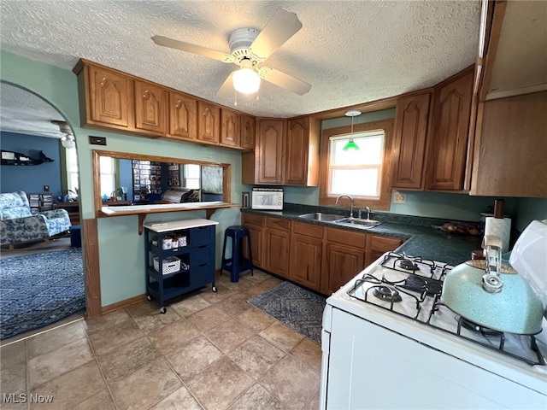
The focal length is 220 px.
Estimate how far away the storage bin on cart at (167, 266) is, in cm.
237.9
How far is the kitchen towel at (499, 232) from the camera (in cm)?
141.2
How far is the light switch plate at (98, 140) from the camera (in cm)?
207.2
